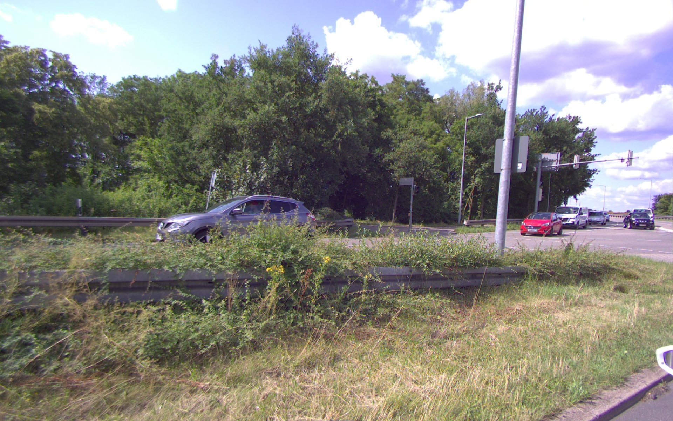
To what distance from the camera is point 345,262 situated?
3.89 metres

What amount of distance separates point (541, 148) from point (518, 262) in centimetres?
3770

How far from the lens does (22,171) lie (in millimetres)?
25664

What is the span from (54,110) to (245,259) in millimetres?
31759

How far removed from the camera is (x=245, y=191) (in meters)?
16.2

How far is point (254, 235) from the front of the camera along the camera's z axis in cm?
378

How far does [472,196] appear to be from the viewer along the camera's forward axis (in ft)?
125

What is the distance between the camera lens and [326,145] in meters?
18.2

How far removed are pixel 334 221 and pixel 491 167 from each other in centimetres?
1187

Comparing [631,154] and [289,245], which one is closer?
[289,245]

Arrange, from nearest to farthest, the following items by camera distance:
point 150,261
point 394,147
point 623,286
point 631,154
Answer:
point 150,261, point 623,286, point 394,147, point 631,154

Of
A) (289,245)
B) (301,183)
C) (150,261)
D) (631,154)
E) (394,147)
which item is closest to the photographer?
(150,261)

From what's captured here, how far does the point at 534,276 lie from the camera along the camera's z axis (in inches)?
238

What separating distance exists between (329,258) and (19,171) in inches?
1384

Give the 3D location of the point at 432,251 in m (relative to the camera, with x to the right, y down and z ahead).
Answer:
(1.29, 0.51, 4.74)

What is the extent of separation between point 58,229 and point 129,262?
12233 millimetres

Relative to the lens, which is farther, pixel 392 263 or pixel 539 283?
pixel 539 283

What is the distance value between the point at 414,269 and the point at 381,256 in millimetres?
542

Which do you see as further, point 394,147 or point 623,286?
point 394,147

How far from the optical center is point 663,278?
7.38 metres

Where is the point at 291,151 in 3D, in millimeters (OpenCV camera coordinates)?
(-2423, -3046, 17738)

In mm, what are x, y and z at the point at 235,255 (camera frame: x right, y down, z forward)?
(-1048, 413, 3502)

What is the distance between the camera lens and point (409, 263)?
461 cm
